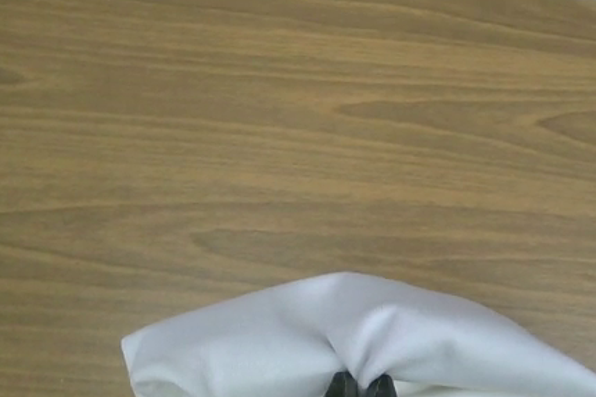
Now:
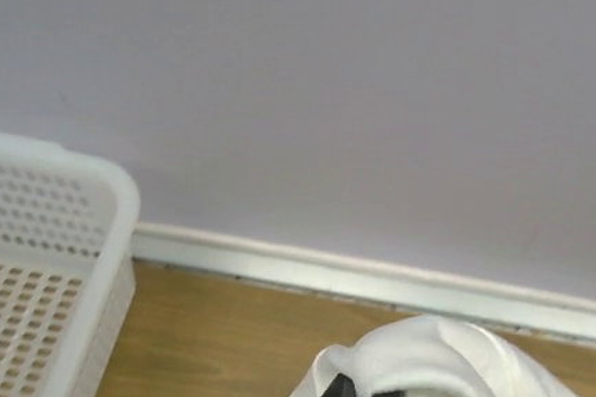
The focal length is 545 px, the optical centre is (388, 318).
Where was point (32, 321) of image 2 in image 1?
out of view
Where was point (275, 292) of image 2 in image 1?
out of view
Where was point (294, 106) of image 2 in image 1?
out of view
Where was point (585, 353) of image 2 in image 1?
[584, 9]
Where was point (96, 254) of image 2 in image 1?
out of view
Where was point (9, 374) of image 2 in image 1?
out of view
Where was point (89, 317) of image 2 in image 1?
out of view
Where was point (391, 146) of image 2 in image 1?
out of view
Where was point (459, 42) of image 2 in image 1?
out of view
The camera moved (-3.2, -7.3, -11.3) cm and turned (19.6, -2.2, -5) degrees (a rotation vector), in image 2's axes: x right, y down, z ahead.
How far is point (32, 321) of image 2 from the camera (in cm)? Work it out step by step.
Same point in image 1: out of view, so can't triangulate
Depth by eye ≈ 40.3 cm
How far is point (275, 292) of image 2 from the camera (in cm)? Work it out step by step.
Same point in image 1: out of view, so can't triangulate
Depth by eye ≈ 42.2 cm
